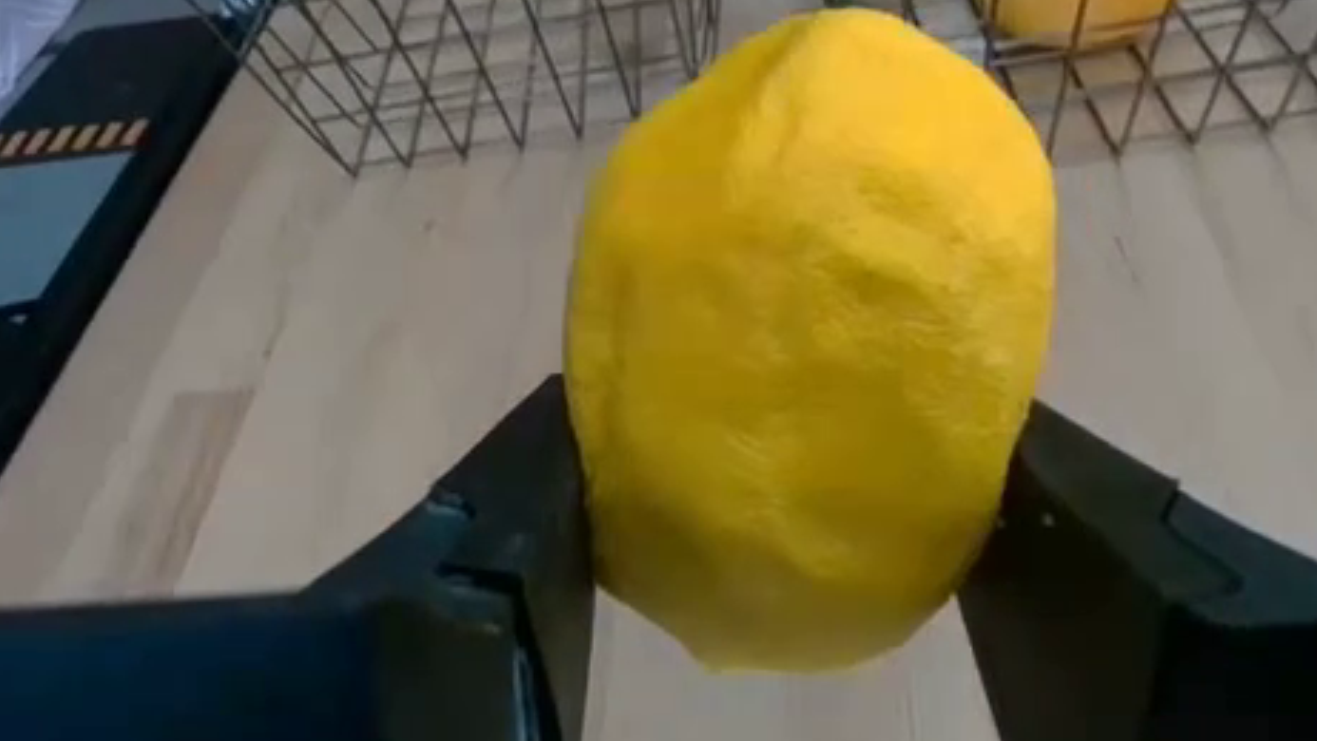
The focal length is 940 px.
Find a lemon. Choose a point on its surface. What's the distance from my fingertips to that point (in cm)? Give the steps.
Where the fingertips would meet: at (767, 428), depth: about 10.9 cm
Lemon: at (811, 286), depth: about 7.4 cm
Forward = object depth - fingertip depth = 7.4 - 10.9 = -3.5 cm
Right of the fingertips: about 0.0 cm
Down from the fingertips: about -1.7 cm
Straight-line distance = sqrt(forward^2 + right^2 + down^2) = sqrt((-3.5)^2 + 0.0^2 + (-1.7)^2) = 3.9 cm
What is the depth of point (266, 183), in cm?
41.2
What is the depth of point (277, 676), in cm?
3.7
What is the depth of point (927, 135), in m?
0.074
